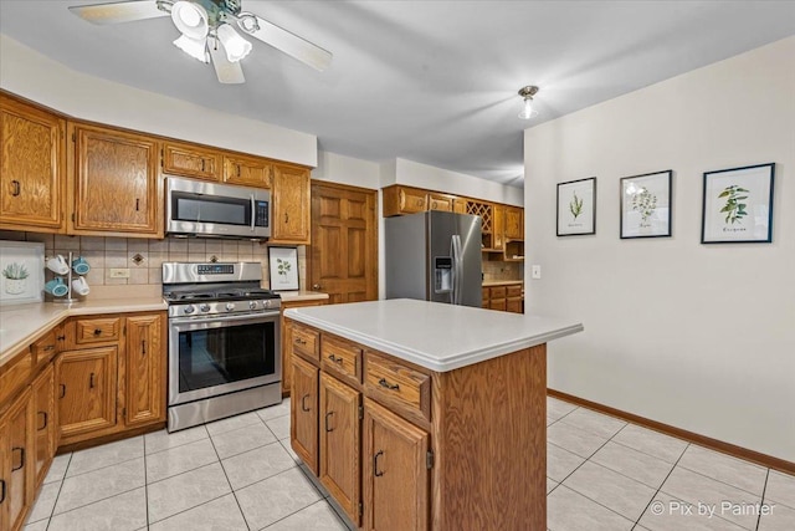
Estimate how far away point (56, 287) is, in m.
2.354
